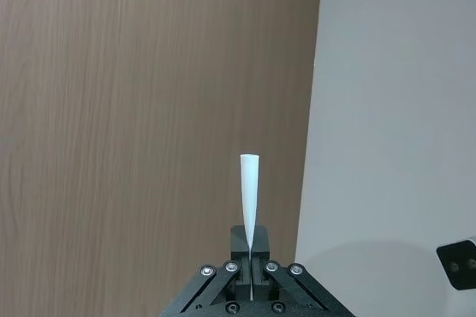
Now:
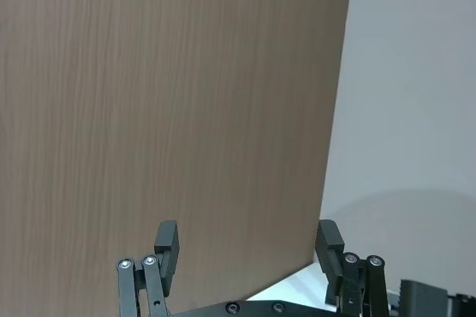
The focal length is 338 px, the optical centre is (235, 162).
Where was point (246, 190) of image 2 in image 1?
[226, 251]
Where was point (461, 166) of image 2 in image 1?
[415, 221]
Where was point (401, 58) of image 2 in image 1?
[359, 125]
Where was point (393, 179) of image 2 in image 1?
[358, 232]
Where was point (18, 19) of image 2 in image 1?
[33, 137]
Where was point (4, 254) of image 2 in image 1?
out of view
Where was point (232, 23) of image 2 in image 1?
[211, 109]
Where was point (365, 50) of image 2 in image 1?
[329, 116]
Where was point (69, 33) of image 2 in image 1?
[74, 142]
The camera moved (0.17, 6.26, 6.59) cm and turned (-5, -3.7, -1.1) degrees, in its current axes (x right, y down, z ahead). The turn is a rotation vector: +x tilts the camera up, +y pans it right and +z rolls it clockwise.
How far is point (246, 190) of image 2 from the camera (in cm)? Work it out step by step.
In image 1: (226, 251)
Lens distortion: small
Corrected for the turn = (226, 251) rotated by (5, 3.7, 1.1) degrees = (246, 220)
Disparity in y = 220 − 190 = 30 px
Pixels from centre = 220 − 162 = 58 px
Depth = (focal length × move down − pixels from centre × move ahead) / disparity = (338 × 6.26 − 58 × 6.59) / 30 = (2115.88 − 382.22) / 30 = 1733.66 / 30 = 57.8 cm
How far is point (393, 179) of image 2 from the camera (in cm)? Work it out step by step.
In image 1: (358, 232)
Lens distortion: small
Corrected for the turn = (358, 232) rotated by (5, 3.7, 1.1) degrees = (380, 206)
Disparity in y = 206 − 179 = 27 px
Pixels from centre = 206 − 162 = 44 px
Depth = (focal length × move down − pixels from centre × move ahead) / disparity = (338 × 6.26 − 44 × 6.59) / 27 = (2115.88 − 289.96) / 27 = 1825.92 / 27 = 67.6 cm
